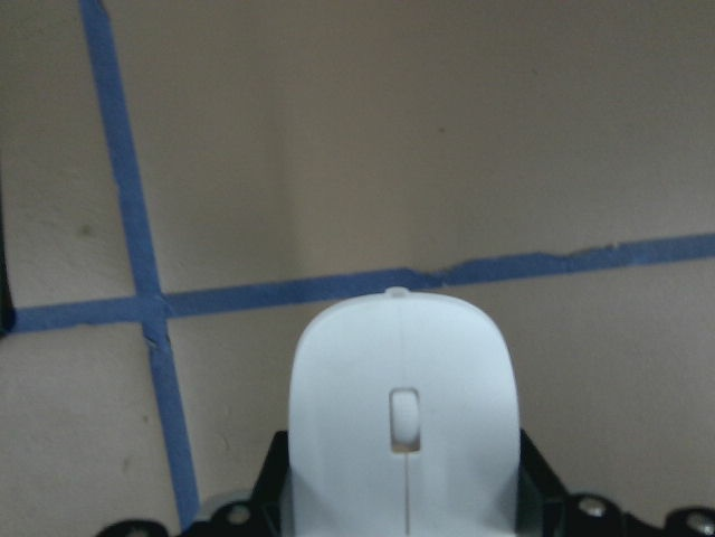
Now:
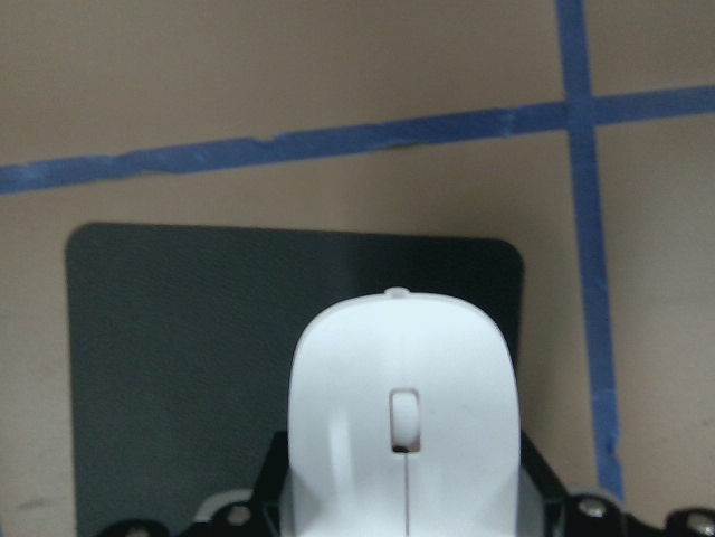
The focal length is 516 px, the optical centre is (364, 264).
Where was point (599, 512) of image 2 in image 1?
on the gripper
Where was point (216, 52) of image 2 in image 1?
out of view
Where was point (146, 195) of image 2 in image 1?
out of view
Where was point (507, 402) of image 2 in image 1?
moved
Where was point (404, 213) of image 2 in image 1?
out of view
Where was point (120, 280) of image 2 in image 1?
out of view
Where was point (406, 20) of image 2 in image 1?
out of view
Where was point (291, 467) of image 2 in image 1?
on the gripper
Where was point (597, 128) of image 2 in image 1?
out of view
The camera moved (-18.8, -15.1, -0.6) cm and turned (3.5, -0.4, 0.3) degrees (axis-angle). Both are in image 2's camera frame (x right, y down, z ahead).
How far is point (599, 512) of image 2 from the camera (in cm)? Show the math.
Match in image 1: it moves with the camera, so can't triangulate
Depth by eye ≈ 10.7 cm
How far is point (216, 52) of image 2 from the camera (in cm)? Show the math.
Match in image 1: out of view, so can't triangulate
Depth by eye ≈ 17.8 cm
